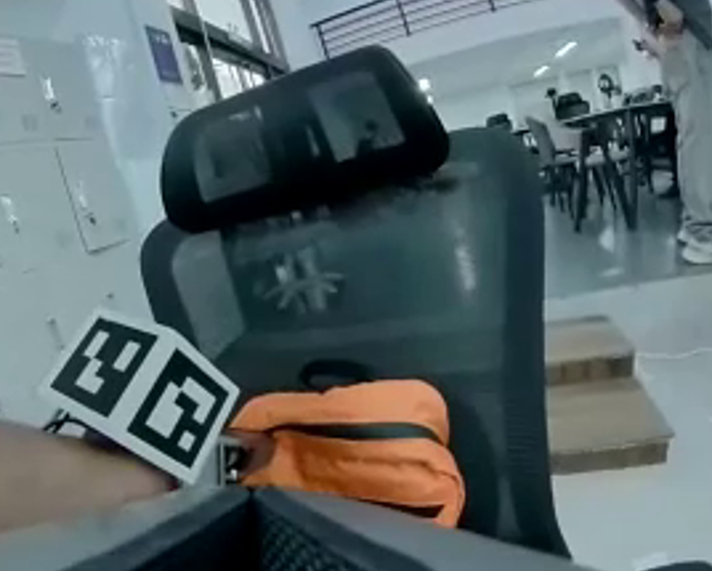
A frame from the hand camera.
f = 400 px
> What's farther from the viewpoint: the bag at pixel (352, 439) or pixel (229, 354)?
pixel (229, 354)
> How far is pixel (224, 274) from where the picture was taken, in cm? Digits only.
51.1
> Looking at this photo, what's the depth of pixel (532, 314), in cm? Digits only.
43.7
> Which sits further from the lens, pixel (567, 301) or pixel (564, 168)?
pixel (564, 168)
